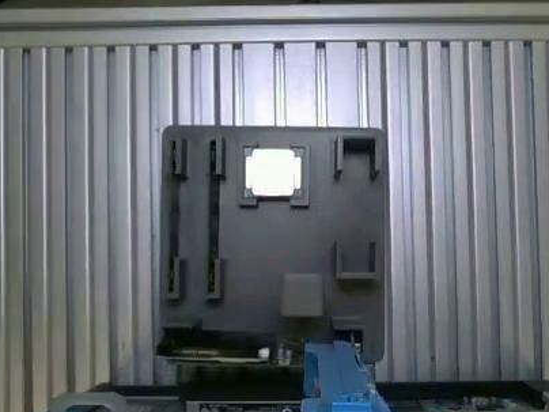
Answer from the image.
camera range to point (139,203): 510 millimeters
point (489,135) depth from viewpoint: 505 millimeters
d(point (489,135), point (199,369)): 350 millimeters
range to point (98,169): 517 millimeters
